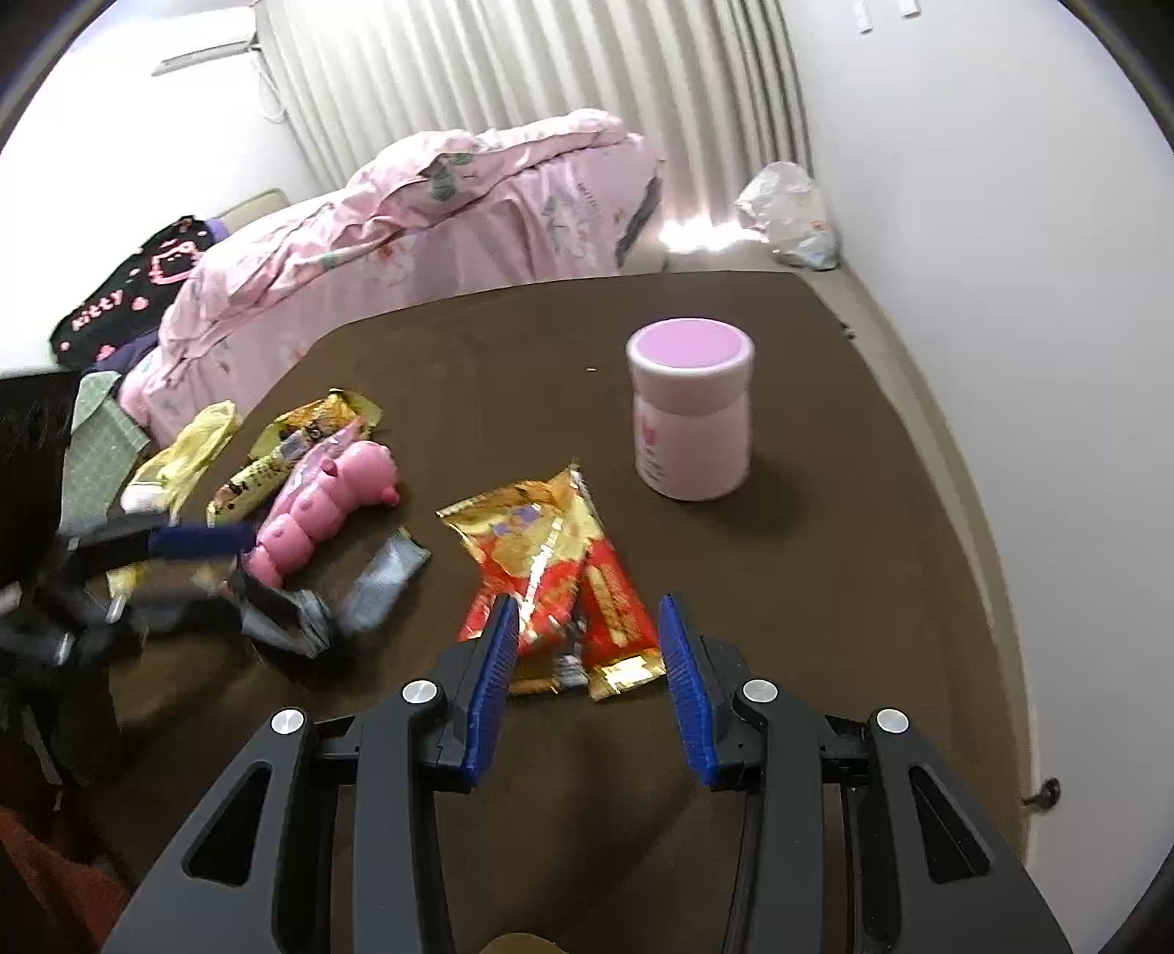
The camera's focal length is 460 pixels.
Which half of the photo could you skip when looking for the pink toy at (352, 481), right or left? Right
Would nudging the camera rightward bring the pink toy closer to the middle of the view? No
